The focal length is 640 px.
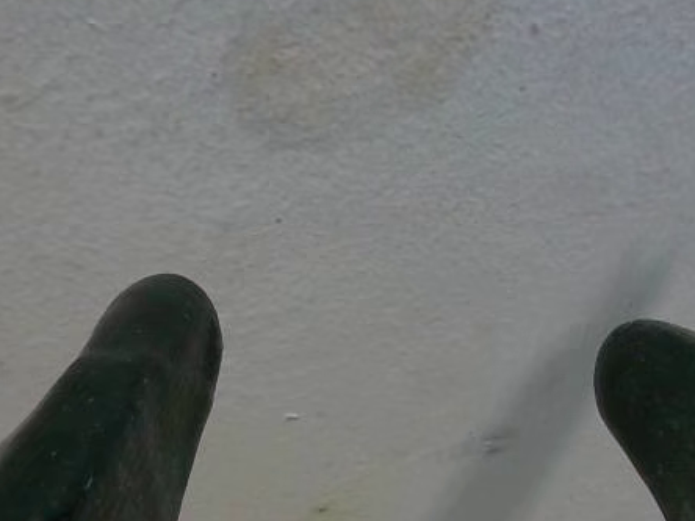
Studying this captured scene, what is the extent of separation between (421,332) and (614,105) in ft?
0.29

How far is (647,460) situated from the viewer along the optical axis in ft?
0.28

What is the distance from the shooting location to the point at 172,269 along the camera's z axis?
18.3 cm

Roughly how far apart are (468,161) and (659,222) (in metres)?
0.07

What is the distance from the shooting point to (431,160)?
0.576ft

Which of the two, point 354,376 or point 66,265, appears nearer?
point 66,265

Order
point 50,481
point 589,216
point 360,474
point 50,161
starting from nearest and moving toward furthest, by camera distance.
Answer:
point 50,481 → point 50,161 → point 589,216 → point 360,474

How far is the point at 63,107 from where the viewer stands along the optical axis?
0.15m

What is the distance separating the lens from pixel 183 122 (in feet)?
0.53

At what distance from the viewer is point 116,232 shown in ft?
0.57

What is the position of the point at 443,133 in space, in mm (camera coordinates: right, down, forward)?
(26, -34, 172)

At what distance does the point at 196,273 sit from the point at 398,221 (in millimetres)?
60

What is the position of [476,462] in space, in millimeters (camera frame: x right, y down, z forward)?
(52, 81, 250)

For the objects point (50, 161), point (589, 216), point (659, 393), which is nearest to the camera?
point (659, 393)

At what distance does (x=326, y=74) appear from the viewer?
159mm

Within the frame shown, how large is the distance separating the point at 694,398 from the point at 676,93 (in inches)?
4.92

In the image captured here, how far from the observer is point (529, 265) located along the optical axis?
200mm

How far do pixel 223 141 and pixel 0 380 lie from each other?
0.343ft

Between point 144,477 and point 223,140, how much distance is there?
0.11 metres

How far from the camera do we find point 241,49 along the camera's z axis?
6.02 inches

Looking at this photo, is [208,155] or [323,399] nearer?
[208,155]

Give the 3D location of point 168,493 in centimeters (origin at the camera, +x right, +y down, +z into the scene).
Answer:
(-2.2, 2.9, 7.8)

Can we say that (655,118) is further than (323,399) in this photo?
No
